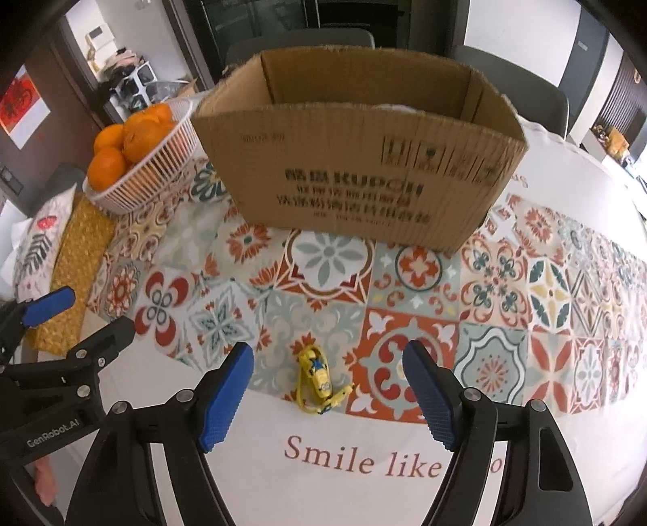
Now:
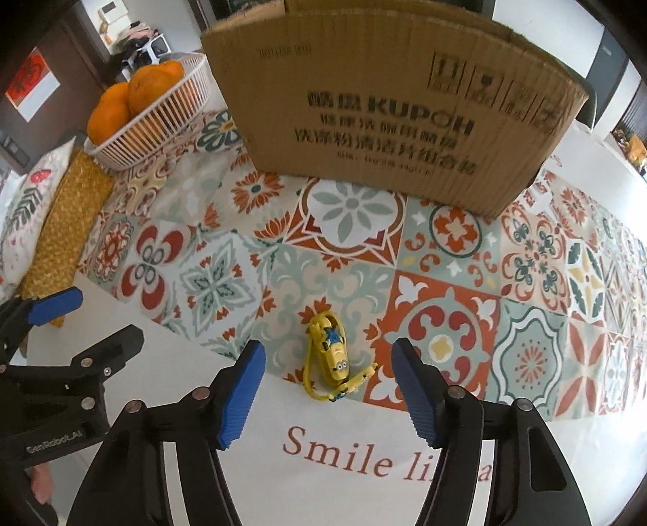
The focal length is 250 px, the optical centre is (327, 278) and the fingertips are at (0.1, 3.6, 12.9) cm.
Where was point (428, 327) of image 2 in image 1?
[395, 352]
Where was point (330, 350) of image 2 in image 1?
[315, 374]
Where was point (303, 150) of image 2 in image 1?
[284, 210]
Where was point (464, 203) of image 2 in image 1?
[426, 243]
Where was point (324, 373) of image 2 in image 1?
[312, 393]
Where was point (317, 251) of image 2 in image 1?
[302, 295]
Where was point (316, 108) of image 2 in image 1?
[292, 181]
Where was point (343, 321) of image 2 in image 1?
[325, 351]
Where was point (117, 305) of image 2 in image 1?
[132, 342]
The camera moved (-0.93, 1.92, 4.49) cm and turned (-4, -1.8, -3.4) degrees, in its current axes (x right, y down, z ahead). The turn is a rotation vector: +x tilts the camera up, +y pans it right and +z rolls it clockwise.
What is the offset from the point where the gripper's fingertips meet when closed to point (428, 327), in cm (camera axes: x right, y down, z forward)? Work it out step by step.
Match in image 1: (395, 352)
Lens distortion: too large to triangulate
Estimated depth ≈ 16.7 cm
Right of the camera ≈ 7.3 cm
Down from the camera ≈ 3.5 cm
From the fingertips = (right, down, depth) − fingertips = (7.3, 3.5, 16.7) − (0.1, 3.6, 12.9) = (7.2, -0.1, 3.8) cm
Between the fingers? no
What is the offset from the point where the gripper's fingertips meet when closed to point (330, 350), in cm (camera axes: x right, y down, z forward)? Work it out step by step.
Match in image 1: (315, 374)
Lens distortion: too large to triangulate
Estimated depth ≈ 14.6 cm
Right of the camera = (x − centre x) × depth / focal length = (330 − 327) × 14.6 / 250 = 0.2 cm
Down from the camera = (y − centre y) × depth / focal length = (350 − 278) × 14.6 / 250 = 4.2 cm
From the fingertips = (right, down, depth) − fingertips = (0.2, 4.2, 14.6) − (0.1, 3.6, 12.9) = (0.1, 0.6, 1.7) cm
Between the fingers? maybe
